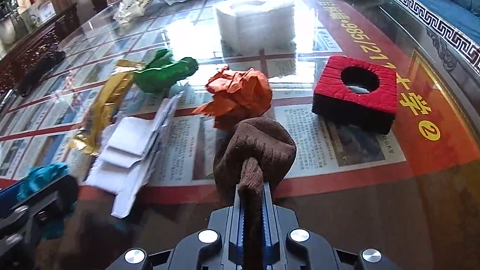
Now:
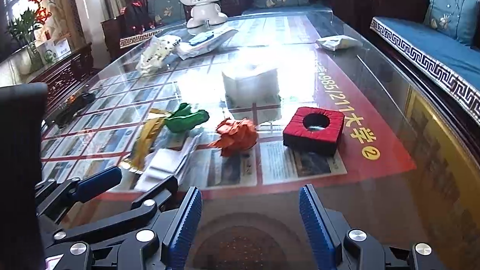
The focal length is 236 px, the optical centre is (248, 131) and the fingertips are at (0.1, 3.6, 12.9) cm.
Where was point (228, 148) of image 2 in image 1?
[227, 115]
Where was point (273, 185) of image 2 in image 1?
[301, 180]
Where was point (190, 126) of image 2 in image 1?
[169, 82]
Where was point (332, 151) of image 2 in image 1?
[388, 125]
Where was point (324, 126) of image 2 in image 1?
[370, 87]
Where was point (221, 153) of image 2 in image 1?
[215, 123]
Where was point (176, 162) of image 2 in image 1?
[145, 138]
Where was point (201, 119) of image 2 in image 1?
[185, 72]
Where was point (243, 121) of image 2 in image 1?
[249, 71]
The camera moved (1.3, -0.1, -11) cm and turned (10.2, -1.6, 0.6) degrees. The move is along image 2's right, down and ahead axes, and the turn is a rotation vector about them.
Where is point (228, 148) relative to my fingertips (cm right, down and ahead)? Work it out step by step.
In image 1: (227, 115)
Lens distortion: small
Corrected for the turn = (227, 115) rotated by (-10.2, 1.6, -0.6) degrees = (234, 157)
Parallax in y = 157 - 148 = 9 px, too small to triangulate
Depth ≈ 27.7 cm
Right of the camera = (x - centre x) × depth / focal length = (228 - 248) × 27.7 / 236 = -2.3 cm
Down from the camera = (y - centre y) × depth / focal length = (148 - 131) × 27.7 / 236 = 2.0 cm
From the fingertips = (right, down, depth) - fingertips = (-2.3, 2.0, 27.7) - (0.1, 3.6, 12.9) = (-2.4, -1.6, 14.8) cm
Would closing now pinch that exact spot? no
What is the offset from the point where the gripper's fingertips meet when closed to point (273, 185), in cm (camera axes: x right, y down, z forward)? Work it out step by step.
In image 1: (301, 180)
Lens distortion: small
Corrected for the turn = (301, 180) rotated by (-10.2, 1.6, -0.6) degrees = (312, 226)
Parallax in y = 226 - 185 = 41 px
Pixels from centre = 226 - 131 = 95 px
Depth = (focal length × move down - pixels from centre × move ahead) / parallax = (236 × (-0.1) - 95 × (-11)) / 41 = (-23.6 - (-1045)) / 41 = 1021.4 / 41 = 24.9 cm
Right of the camera ≈ 2.7 cm
Down from the camera ≈ 5.9 cm
From the fingertips = (right, down, depth) - fingertips = (2.7, 5.9, 24.9) - (0.1, 3.6, 12.9) = (2.6, 2.3, 12.0) cm
Would closing now pinch that exact spot? no
